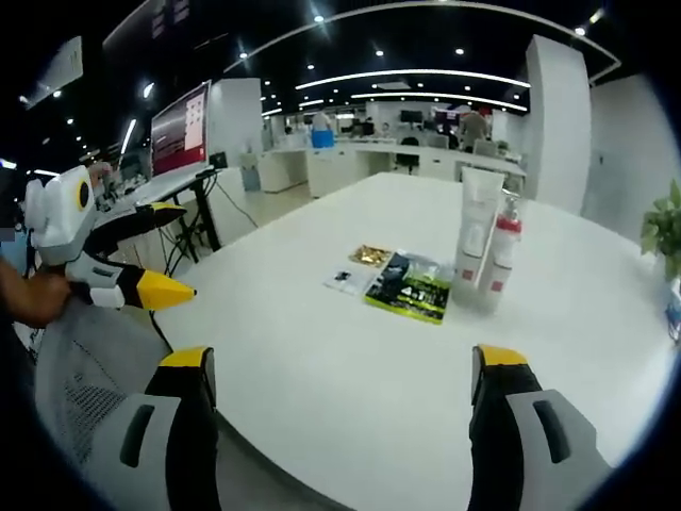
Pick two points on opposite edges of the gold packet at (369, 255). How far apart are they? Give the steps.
True size ≈ 6.7 cm
Opposite edges: (355, 252), (387, 260)
Apparent size = √((387 - 355)² + (260 - 252)²) = 33 px
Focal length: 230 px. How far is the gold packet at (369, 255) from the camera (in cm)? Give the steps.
Distance = focal length · true size / apparent size = 230 · 6.7 / 33 = 46.7 cm
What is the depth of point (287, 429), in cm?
16.5
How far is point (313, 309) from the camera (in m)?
0.32
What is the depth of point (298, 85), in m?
4.53
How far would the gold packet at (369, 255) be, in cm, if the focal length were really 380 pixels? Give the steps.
Distance = focal length · true size / apparent size = 380 · 6.7 / 33 = 77.2 cm
